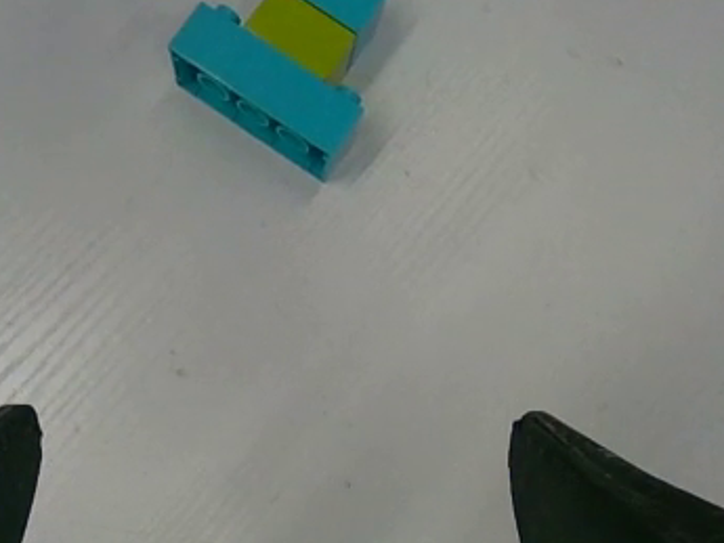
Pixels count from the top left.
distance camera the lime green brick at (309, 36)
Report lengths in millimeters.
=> Roughly 263 millimeters.
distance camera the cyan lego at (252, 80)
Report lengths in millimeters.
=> Roughly 259 millimeters.
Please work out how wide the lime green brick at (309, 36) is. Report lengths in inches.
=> Close to 0.7 inches.
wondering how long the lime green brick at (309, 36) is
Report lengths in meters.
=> 0.034 meters.
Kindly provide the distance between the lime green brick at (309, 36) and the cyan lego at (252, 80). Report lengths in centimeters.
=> I'd say 2.4 centimeters.
